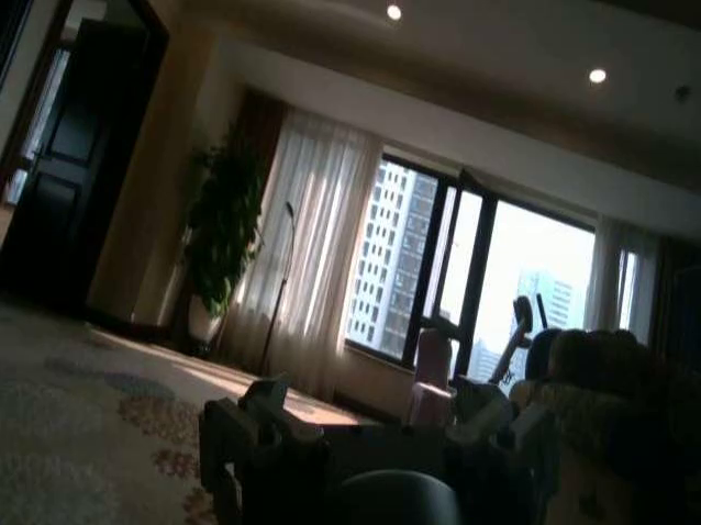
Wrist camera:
farther-by the spot at column 390, row 235 vs the spot at column 554, row 167: 0.9 m
distance from camera to the spot at column 496, row 225: 4.2 m
the spot at column 600, row 245 depth (from camera): 3.9 m
the spot at column 514, row 151 depth estimate: 3.3 m
the spot at column 342, row 266 camera range: 3.9 m
the spot at column 412, row 213 distance from viewpoint: 4.3 m
the spot at column 514, row 151 → the spot at column 554, row 167 length: 0.4 m
